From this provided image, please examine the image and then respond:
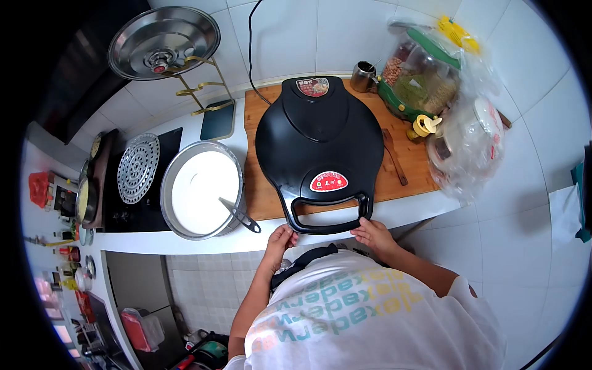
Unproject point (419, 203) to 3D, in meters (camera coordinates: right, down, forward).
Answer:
(0.372, 0.049, 0.569)

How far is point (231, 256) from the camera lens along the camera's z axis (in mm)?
1249

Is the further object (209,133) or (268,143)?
(209,133)

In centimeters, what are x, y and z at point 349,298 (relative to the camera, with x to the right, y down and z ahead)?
(4.9, 13.7, 20.5)

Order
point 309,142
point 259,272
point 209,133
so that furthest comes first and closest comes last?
point 209,133
point 309,142
point 259,272

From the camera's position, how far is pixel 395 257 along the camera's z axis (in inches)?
13.46

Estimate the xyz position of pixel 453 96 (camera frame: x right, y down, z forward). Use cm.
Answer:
(44.7, -28.7, 41.0)

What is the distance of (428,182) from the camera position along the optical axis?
567 millimetres

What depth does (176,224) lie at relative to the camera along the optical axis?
44.1 centimetres

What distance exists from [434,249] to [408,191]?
0.51 meters

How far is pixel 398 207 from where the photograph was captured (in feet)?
1.82

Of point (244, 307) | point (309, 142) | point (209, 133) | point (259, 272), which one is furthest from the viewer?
point (209, 133)

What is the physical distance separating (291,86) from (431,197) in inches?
23.37

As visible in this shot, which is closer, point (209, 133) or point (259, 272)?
point (259, 272)

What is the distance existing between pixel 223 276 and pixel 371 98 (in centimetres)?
145.5

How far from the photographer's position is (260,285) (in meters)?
0.37

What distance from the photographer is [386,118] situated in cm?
61.4

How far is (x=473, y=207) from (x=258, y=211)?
772 millimetres

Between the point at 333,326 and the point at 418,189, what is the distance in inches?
21.05

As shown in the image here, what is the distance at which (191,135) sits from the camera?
634 millimetres

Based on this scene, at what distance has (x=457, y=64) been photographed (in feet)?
1.03

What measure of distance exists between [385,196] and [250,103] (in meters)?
0.57

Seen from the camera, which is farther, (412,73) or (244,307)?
(412,73)
